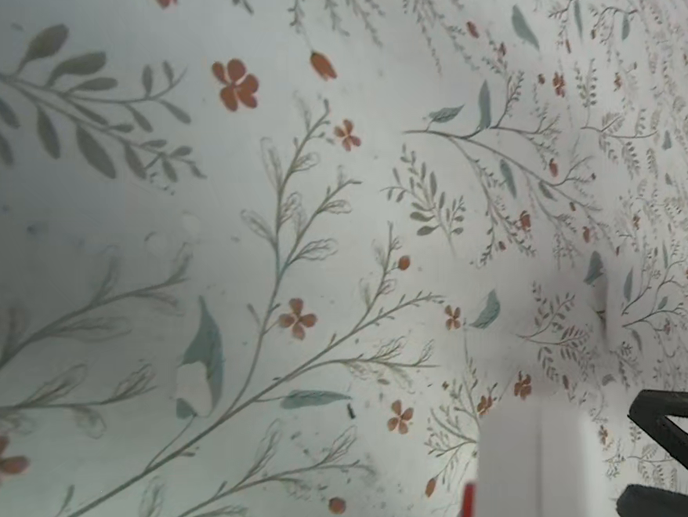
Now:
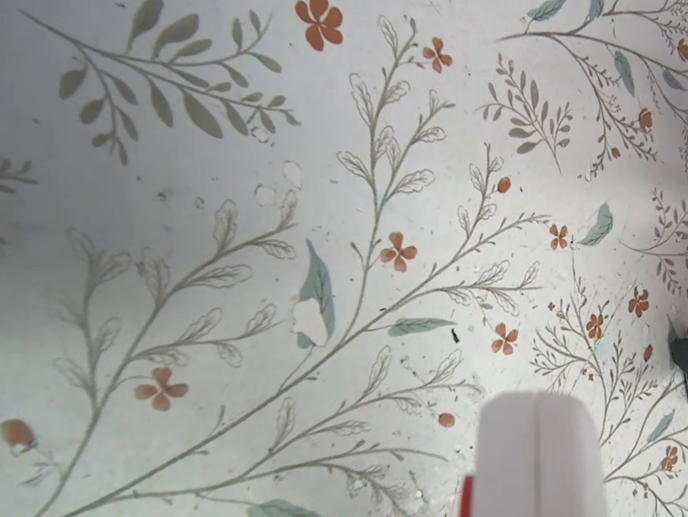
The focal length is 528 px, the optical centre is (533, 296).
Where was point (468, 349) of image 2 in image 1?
[364, 426]
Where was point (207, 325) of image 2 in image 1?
[65, 384]
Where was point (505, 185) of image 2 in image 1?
[404, 263]
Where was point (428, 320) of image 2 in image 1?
[323, 393]
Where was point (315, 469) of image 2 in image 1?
out of view
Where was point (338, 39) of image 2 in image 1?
[252, 104]
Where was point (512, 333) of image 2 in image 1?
[407, 411]
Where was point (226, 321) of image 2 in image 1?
[90, 381]
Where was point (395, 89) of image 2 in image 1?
[305, 159]
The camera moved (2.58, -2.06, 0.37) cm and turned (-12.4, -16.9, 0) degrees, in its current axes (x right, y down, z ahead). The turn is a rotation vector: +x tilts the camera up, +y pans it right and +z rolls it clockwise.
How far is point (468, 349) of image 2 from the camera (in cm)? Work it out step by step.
In image 1: (364, 426)
Lens distortion: small, but non-square pixels can throw off triangulation
Estimated depth ≈ 22.9 cm
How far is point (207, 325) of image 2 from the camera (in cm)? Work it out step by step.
In image 1: (65, 384)
Lens distortion: small
With the camera's turn undone = (65, 384) rotated by (12.4, 16.9, 0) degrees = (294, 263)
Parallax in x = 294 - 207 = 87 px
Pixels from centre = 294 - 533 = -239 px
Depth = (focal length · move right - pixels from centre · move ahead) / parallax = (528 · 2.58 - (-239) · 0.37) / 87 = (1362.24 - (-88.43)) / 87 = 1450.67 / 87 = 16.7 cm
